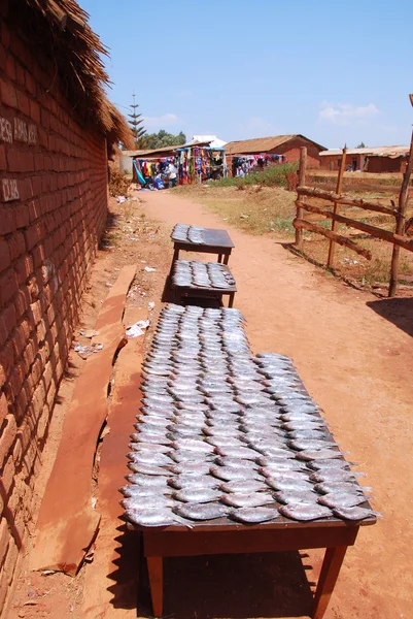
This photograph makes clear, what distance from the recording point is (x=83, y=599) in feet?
6.82

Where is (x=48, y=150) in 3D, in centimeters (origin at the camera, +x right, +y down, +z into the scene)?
(-130, -131, 354)

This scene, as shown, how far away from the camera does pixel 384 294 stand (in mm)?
7453

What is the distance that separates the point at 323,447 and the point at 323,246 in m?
9.31

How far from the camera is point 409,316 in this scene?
648 cm

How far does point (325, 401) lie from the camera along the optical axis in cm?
418

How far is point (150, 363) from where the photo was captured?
125 inches

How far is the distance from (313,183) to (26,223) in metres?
11.1

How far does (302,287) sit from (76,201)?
173 inches

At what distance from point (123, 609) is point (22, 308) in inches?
64.1

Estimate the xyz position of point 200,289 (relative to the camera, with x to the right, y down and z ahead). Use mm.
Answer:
(-73, -237, 5070)

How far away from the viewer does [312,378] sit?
15.2ft

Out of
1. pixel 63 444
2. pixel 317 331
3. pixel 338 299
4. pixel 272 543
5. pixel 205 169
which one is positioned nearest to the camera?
pixel 272 543

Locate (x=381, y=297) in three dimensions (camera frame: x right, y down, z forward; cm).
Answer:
(298, -20, 732)

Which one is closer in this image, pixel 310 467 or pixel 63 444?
pixel 310 467

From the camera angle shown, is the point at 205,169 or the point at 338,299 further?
the point at 205,169

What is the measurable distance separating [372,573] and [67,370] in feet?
9.07

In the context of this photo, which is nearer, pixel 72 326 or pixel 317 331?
pixel 72 326

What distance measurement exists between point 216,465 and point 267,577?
0.83 metres

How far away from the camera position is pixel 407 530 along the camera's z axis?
2.77 meters

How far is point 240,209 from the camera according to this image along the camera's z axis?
54.1 feet

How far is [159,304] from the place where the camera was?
642 centimetres

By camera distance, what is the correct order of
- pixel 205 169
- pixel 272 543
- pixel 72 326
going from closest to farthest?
pixel 272 543 → pixel 72 326 → pixel 205 169
